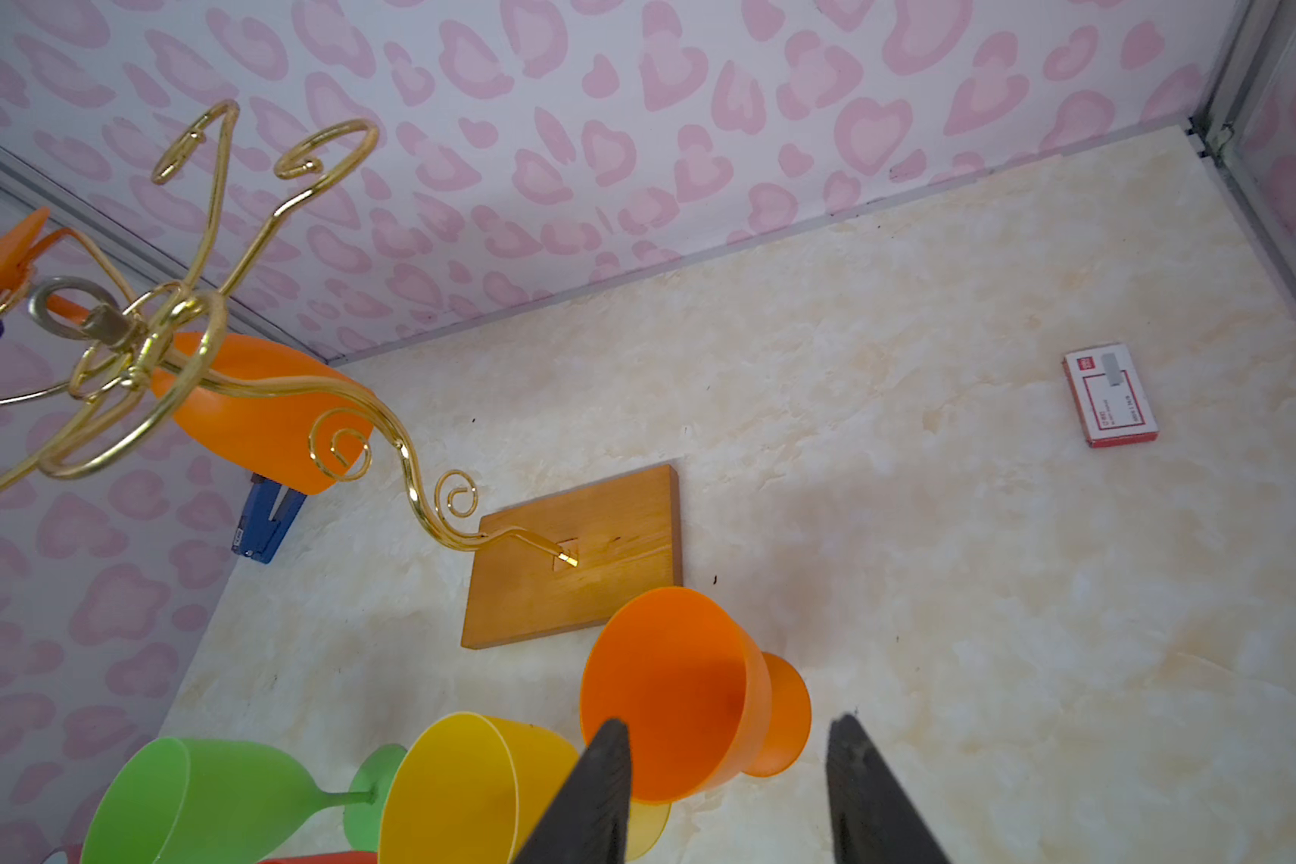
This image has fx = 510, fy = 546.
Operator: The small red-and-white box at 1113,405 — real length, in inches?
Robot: 2.9 in
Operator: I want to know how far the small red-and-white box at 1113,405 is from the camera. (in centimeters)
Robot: 35.9 cm
